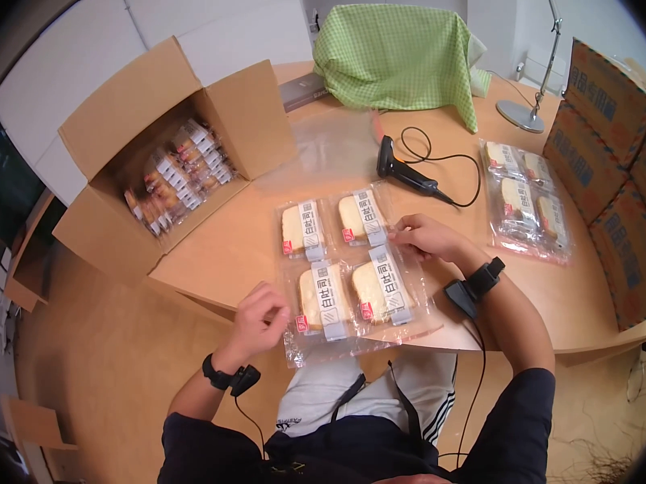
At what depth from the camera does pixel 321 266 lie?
1.385ft

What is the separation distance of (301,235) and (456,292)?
28.9cm

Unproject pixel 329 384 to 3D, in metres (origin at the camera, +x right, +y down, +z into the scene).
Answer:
(0.016, 0.340, 0.522)

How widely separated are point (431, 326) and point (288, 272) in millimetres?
264

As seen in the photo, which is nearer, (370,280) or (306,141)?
(370,280)

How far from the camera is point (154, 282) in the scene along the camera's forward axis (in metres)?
1.254

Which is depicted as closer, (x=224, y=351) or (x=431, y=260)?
(x=224, y=351)

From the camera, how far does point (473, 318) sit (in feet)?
1.042

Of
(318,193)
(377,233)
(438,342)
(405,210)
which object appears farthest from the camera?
(318,193)

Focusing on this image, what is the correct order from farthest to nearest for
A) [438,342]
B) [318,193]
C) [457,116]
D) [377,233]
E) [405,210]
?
1. [457,116]
2. [318,193]
3. [405,210]
4. [377,233]
5. [438,342]

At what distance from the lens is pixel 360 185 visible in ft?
1.693

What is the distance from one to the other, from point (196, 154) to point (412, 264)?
1.649 feet

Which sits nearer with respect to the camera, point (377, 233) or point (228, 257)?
point (377, 233)

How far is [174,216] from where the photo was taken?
549mm

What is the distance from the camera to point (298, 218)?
0.482 metres

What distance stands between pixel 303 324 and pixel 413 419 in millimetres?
325

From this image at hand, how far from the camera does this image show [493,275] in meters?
0.289

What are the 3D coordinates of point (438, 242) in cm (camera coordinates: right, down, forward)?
(16.8, 0.1, 33.3)

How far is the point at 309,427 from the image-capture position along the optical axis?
0.438m

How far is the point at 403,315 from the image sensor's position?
35.5 cm

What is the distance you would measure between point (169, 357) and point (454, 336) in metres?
1.363

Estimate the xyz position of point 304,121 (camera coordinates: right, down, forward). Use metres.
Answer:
(-0.055, -0.360, 0.682)

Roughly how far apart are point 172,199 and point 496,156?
0.780 m
